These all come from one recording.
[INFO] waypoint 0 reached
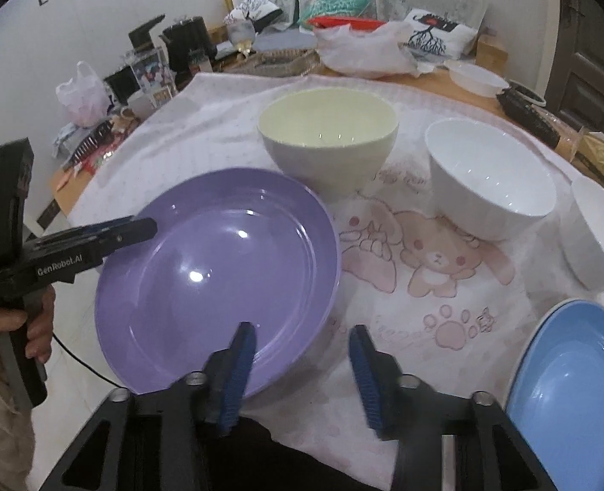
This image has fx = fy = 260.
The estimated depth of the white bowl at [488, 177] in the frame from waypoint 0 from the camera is twenty centimetres.
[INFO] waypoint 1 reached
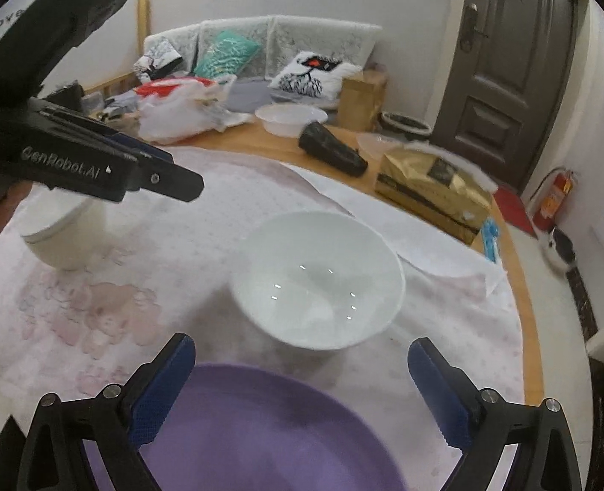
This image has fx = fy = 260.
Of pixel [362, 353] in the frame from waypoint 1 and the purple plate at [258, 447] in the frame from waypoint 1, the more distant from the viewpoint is pixel [362, 353] in the frame from waypoint 1.
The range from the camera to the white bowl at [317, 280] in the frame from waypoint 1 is twenty-three centimetres.
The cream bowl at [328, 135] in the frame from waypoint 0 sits twenty-five centimetres from the camera.
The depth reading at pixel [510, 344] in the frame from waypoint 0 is thirteen centimetres.
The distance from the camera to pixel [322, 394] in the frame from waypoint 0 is thirteen centimetres.
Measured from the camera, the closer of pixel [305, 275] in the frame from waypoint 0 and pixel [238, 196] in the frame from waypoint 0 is pixel [305, 275] in the frame from waypoint 0.
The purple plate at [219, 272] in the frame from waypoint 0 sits nineteen centimetres from the camera.
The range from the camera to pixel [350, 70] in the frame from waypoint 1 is one hundred seventeen centimetres.
